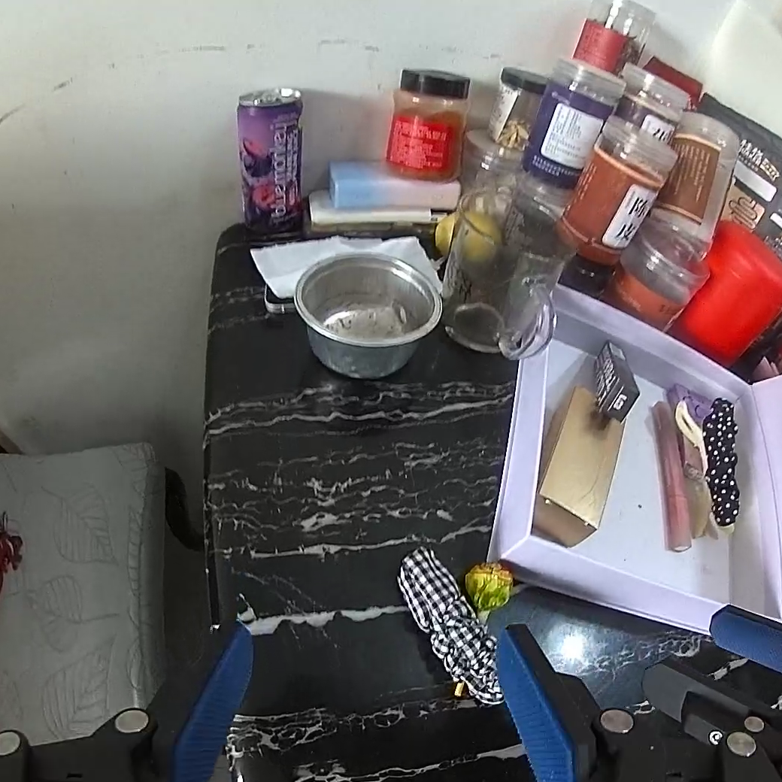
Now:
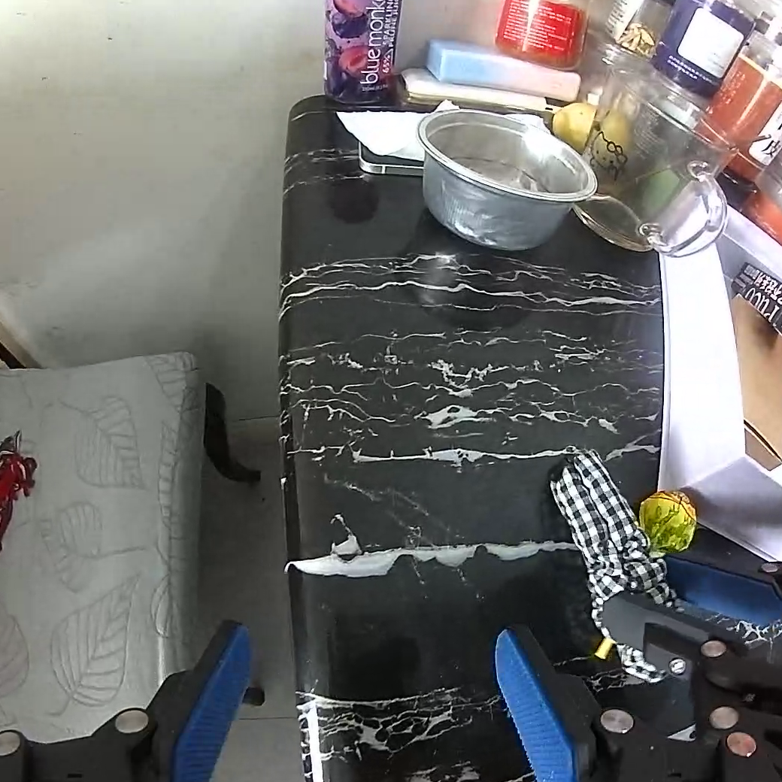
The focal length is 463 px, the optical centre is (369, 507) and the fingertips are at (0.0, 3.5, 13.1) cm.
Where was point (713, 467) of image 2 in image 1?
[514, 545]
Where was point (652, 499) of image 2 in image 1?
[471, 573]
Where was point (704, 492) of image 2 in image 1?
[518, 561]
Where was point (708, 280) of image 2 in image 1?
[539, 380]
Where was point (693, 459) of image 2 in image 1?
[507, 536]
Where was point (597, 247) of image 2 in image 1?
[461, 353]
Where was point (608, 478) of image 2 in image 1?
[435, 560]
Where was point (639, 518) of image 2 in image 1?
[463, 588]
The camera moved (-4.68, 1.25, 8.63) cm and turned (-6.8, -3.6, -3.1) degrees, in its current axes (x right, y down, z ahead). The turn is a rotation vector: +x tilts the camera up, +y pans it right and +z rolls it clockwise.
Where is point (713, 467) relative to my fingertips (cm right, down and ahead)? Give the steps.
Match in image 1: (514, 545)
Lens distortion: too large to triangulate
Depth by eye ≈ 14.8 cm
Right of the camera ≈ 13.9 cm
Down from the camera ≈ -1.6 cm
From the fingertips = (right, down, depth) − fingertips = (13.9, -1.6, 14.8) − (0.0, 3.5, 13.1) = (13.9, -5.1, 1.7) cm
Between the fingers? no
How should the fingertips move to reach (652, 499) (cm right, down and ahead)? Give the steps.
Match in image 1: (471, 573)
Lens distortion: too large to triangulate
Depth by eye ≈ 17.0 cm
Right of the camera ≈ 12.0 cm
Down from the camera ≈ -0.3 cm
From the fingertips = (right, down, depth) − fingertips = (12.0, -0.3, 17.0) − (0.0, 3.5, 13.1) = (12.0, -3.8, 3.9) cm
Between the fingers? no
